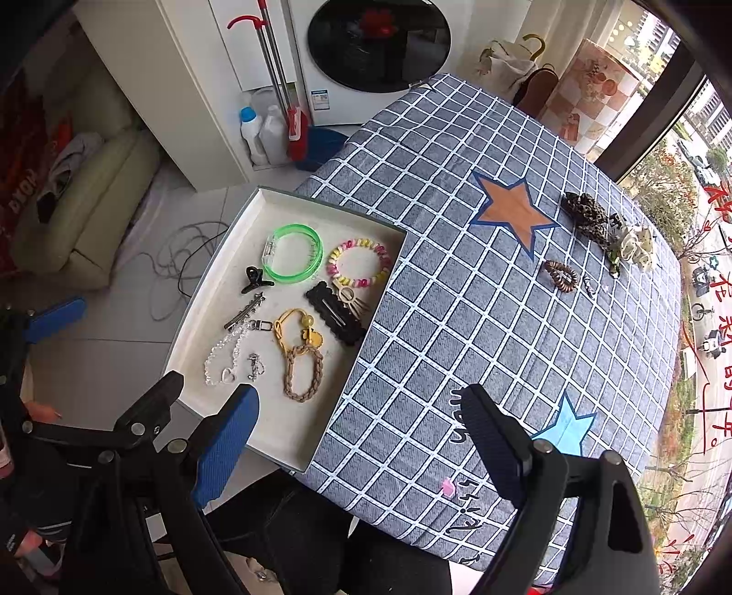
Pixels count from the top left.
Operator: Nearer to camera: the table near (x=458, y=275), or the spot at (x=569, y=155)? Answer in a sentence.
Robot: Of the spot at (x=569, y=155) and the table near (x=458, y=275), the one nearer the lens is the table near (x=458, y=275).
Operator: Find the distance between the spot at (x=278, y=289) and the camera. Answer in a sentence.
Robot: The spot at (x=278, y=289) is at a depth of 333 mm.
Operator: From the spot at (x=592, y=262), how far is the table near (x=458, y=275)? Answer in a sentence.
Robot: The actual distance between the spot at (x=592, y=262) and the table near (x=458, y=275) is close to 263 mm.
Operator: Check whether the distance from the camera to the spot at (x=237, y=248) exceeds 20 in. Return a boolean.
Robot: False
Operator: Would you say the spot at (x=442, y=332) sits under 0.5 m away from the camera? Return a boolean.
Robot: True
